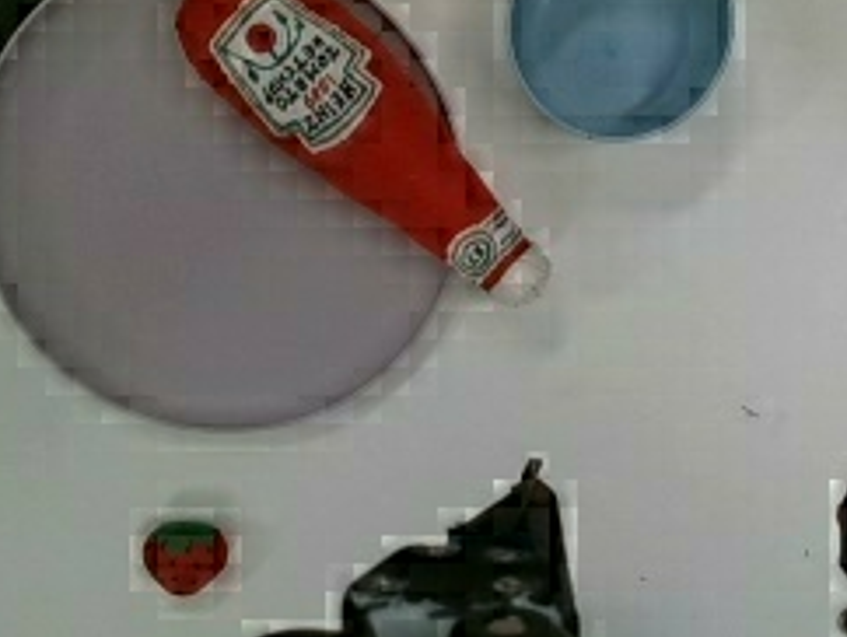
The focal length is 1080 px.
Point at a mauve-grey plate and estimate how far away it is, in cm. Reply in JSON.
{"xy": [141, 271], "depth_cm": 53.5}
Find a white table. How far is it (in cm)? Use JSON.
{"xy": [789, 302], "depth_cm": 55.0}
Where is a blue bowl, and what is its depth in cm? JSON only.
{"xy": [624, 26], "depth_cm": 53.4}
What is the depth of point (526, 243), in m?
0.506
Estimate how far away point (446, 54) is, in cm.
55.0
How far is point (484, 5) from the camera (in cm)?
55.0
